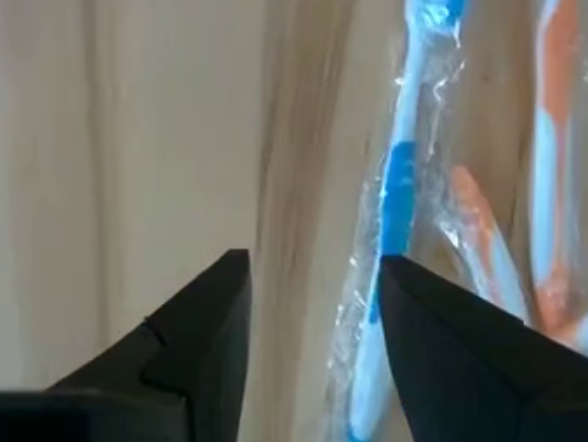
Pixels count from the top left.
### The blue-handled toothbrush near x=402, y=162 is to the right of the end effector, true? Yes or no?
Yes.

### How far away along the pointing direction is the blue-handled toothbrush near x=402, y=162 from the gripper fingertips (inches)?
2.9 inches.

